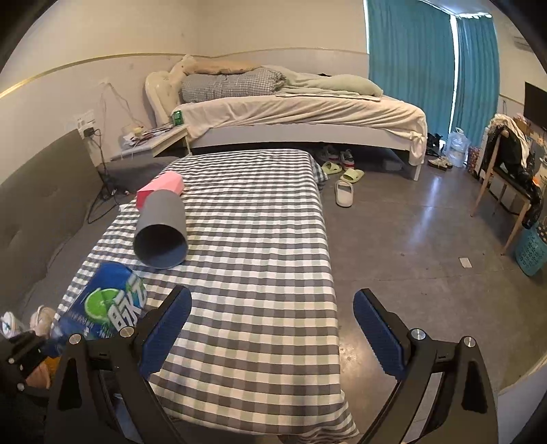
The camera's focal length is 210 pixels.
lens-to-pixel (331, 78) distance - 156.6 centimetres.
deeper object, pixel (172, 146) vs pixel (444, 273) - Pixel (172, 146).
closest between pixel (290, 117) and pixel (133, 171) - Pixel (133, 171).
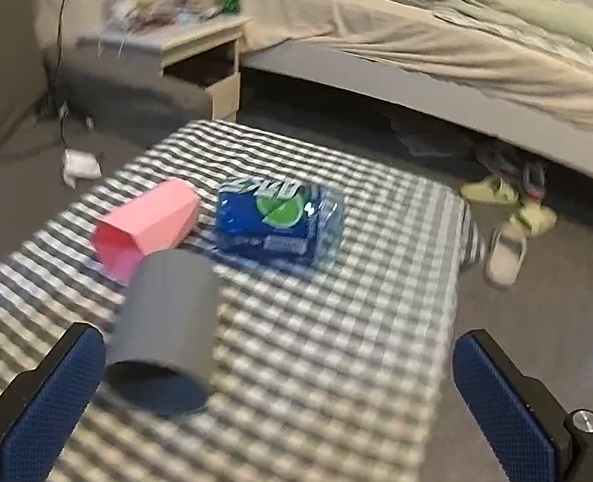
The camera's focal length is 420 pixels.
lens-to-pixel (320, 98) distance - 183.0 centimetres.
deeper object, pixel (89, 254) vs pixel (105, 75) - Pixel (105, 75).
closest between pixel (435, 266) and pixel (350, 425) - Pixel (350, 425).
